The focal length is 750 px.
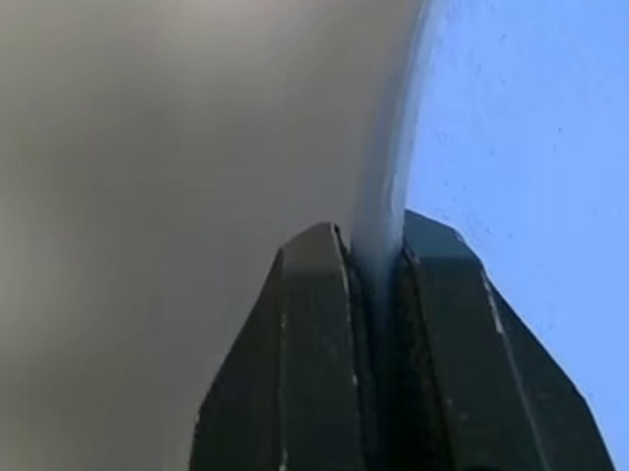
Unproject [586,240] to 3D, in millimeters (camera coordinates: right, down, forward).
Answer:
(50, 1, 142)

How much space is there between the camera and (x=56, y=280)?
0.474ft

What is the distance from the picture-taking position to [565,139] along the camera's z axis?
140mm

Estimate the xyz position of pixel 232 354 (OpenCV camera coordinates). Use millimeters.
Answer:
(-8, 11, 71)

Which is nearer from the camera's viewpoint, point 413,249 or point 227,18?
point 413,249

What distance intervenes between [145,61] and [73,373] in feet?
0.244

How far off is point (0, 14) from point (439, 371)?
0.127 m

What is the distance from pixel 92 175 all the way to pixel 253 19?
0.070 m

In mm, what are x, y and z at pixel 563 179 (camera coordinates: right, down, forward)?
(45, -10, 139)

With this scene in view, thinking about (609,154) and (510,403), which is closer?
(510,403)

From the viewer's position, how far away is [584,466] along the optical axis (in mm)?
64

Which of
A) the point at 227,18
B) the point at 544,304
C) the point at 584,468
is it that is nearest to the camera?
the point at 584,468

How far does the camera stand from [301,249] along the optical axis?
0.082 metres

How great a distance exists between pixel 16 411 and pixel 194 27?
0.102 m

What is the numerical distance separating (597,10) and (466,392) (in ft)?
0.358

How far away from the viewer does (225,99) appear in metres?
0.185

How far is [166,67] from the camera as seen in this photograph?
17.6 cm

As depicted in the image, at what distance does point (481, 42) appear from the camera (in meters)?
0.128

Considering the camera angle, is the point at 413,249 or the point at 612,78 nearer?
the point at 413,249

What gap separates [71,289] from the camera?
146 millimetres

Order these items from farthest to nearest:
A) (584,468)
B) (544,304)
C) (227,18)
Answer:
(227,18) > (544,304) > (584,468)

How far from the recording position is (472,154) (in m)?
0.125

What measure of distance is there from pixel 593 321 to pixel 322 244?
7.9 centimetres
